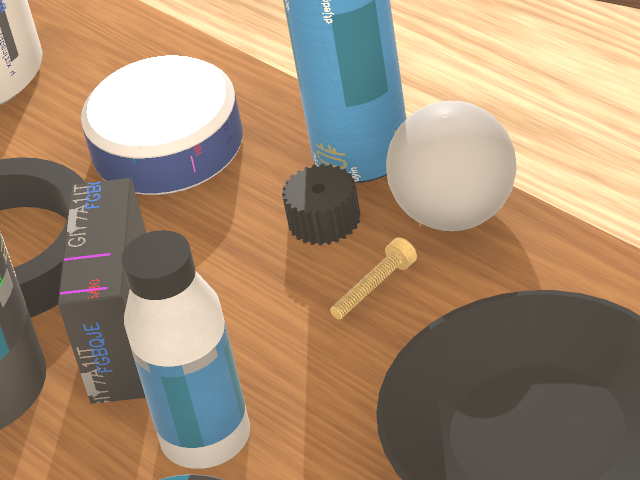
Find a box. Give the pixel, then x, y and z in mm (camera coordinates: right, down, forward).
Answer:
(100,286), at (-101, 21, 874)

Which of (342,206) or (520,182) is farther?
(520,182)

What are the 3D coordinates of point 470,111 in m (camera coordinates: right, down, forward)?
(0.075, -0.064, 0.940)

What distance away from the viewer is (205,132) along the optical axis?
3.296 ft

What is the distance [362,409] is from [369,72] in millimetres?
177

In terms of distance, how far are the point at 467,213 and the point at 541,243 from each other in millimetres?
46

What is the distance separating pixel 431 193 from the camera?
3.052ft

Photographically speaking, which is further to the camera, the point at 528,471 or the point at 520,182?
the point at 520,182

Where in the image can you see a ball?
(451, 165)

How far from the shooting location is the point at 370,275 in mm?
940

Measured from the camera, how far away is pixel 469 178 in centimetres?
92.6

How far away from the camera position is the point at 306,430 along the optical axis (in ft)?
2.908

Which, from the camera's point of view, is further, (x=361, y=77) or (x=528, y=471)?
(x=361, y=77)

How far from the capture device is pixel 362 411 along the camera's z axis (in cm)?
89.0

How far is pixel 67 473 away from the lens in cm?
88.7

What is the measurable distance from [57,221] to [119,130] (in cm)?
6.0

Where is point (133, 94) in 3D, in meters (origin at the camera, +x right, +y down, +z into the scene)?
(-0.102, -0.079, 1.033)

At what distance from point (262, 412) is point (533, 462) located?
13.4 cm

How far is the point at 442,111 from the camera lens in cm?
93.9
